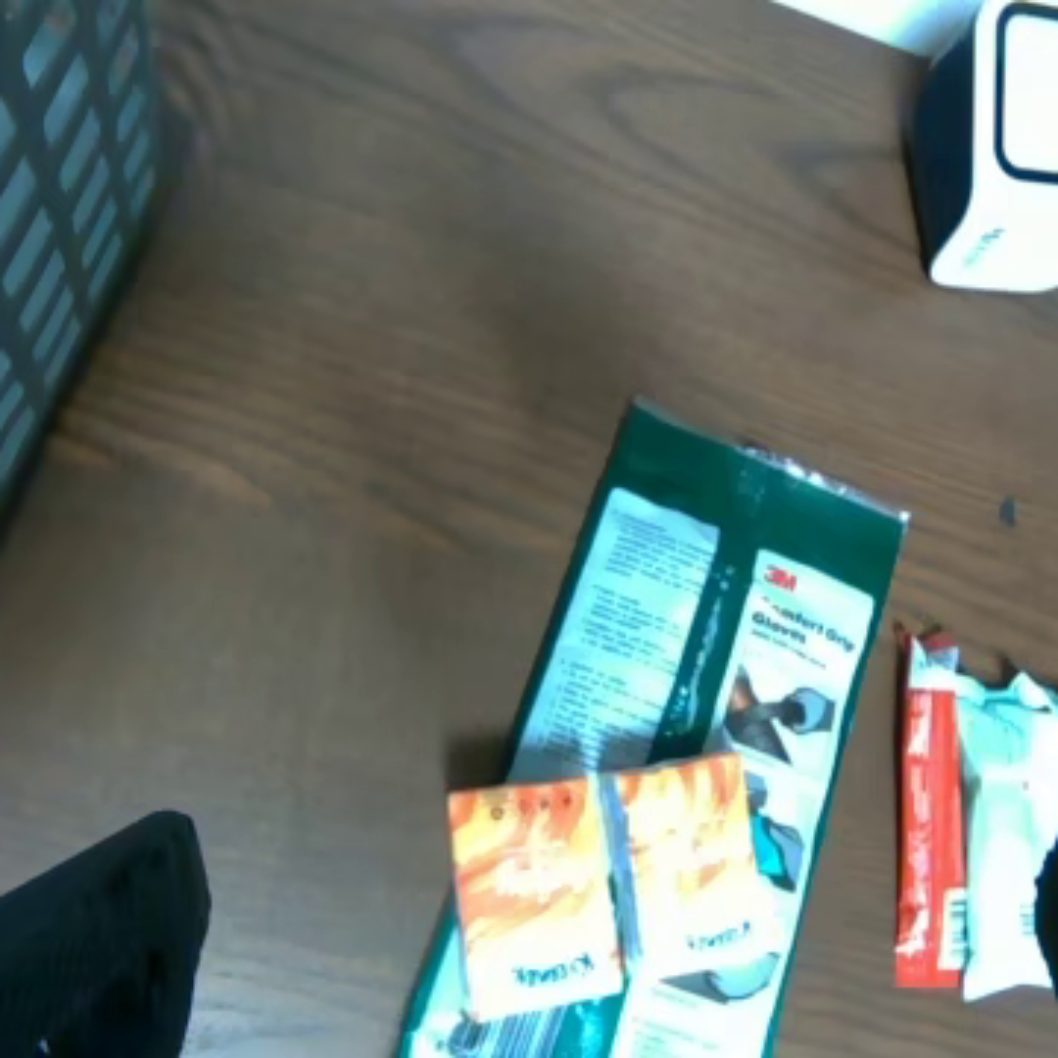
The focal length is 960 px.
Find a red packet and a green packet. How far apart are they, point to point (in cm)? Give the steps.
Red packet: pixel (933, 912), depth ≈ 39.6 cm
Green packet: pixel (709, 636), depth ≈ 40.6 cm
Offset across the image ≈ 14.7 cm
Depth offset = 40.6 − 39.6 = 1.0 cm
Straight-line distance = √(offset across the image² + depth offset²) = √(14.7² + 1.0²) = 14.7 cm
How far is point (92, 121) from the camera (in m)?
0.292
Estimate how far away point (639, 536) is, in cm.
41.4
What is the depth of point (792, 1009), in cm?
38.0
